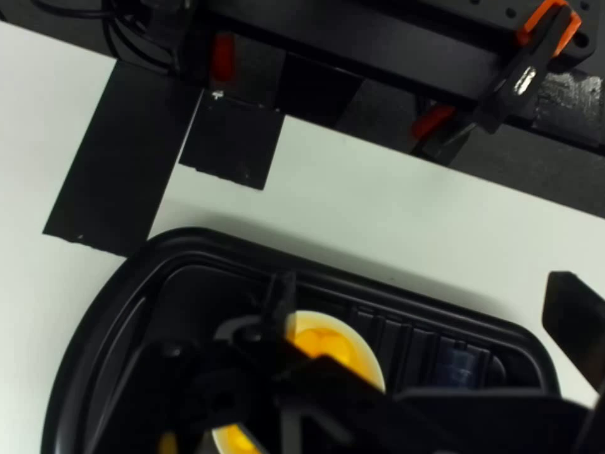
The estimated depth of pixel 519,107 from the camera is 0.244 m.
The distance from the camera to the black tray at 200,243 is 0.232 m.
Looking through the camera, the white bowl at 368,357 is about 0.224 m away.
